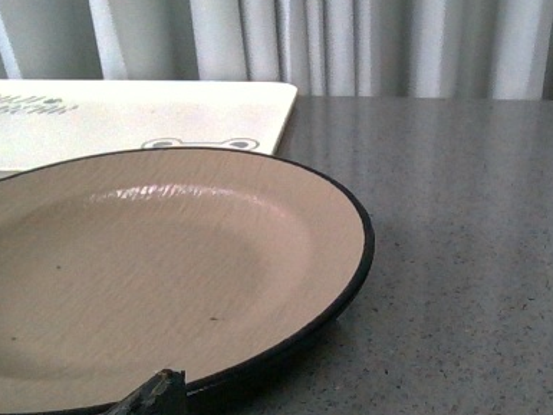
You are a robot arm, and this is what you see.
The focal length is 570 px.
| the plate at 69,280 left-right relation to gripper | Left |
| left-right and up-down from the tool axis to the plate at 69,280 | Left by 15.6 cm; down by 8.4 cm |
